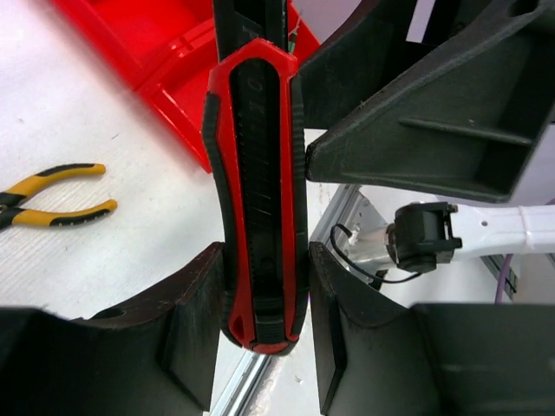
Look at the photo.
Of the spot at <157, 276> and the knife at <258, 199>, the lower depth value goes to the knife at <258, 199>.
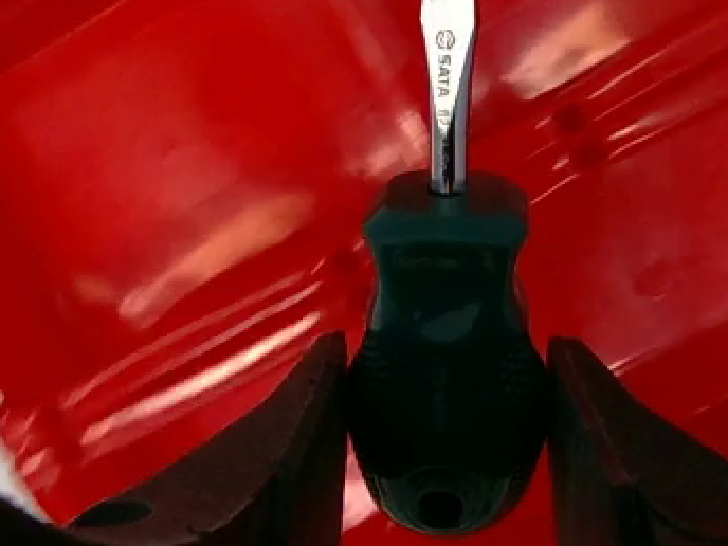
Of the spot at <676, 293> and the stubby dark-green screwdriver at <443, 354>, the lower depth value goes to the stubby dark-green screwdriver at <443, 354>.
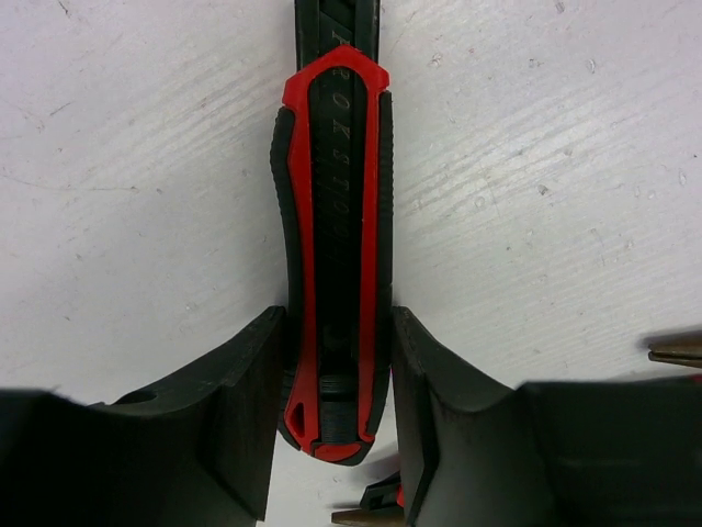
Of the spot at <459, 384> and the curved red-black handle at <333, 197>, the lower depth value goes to the spot at <459, 384>.
